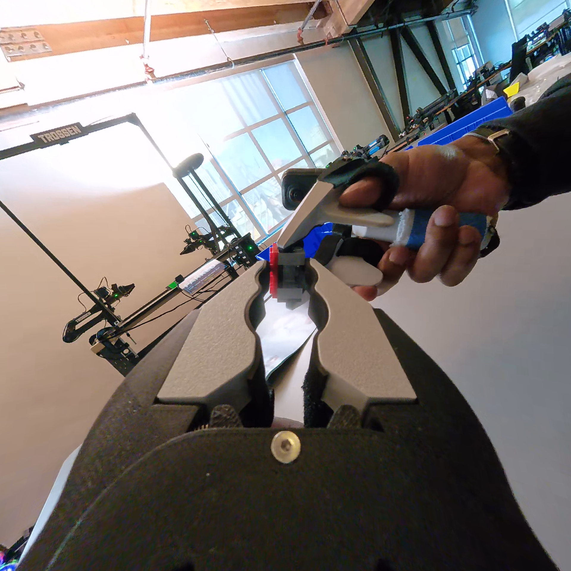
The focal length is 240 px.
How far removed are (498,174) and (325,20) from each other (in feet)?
19.41

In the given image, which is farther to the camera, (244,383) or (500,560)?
(244,383)

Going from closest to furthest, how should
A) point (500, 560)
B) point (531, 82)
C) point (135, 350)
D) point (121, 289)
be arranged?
1. point (500, 560)
2. point (531, 82)
3. point (121, 289)
4. point (135, 350)

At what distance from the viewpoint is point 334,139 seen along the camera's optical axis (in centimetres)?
429.9

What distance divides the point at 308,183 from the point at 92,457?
0.27 meters

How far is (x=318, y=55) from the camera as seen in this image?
4.13m

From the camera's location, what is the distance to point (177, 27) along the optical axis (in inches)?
106.54

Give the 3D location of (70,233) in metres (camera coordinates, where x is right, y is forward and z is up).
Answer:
(-1.919, 2.134, 0.462)

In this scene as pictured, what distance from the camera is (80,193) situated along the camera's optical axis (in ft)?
7.21

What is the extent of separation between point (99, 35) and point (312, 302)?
3.72m

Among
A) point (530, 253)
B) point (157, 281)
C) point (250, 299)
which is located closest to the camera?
point (250, 299)

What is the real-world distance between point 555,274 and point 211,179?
3.37 metres

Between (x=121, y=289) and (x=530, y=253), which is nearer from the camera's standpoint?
(x=530, y=253)

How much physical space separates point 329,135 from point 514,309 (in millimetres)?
4907

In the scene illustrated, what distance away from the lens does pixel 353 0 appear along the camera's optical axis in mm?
3796

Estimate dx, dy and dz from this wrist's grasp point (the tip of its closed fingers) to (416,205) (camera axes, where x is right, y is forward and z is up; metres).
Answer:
(0.101, 0.032, 0.045)

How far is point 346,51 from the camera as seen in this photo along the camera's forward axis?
4505mm

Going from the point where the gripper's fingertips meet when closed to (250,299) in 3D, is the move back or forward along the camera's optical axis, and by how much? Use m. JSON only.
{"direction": "back", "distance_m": 0.053}

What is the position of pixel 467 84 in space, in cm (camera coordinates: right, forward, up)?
(355.1, 466.2, 390.4)

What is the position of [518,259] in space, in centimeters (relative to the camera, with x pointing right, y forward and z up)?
(24.7, 25.4, 2.8)

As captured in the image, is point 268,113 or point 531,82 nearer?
point 531,82

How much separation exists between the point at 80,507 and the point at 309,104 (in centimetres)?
507.4

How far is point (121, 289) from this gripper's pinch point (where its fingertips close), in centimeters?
193.0

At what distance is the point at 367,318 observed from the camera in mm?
89

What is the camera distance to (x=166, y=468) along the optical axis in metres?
0.05

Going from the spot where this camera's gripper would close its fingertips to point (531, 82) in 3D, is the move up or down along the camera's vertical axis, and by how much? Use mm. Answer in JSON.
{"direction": "up", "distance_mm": 1007}

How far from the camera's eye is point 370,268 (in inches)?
7.69
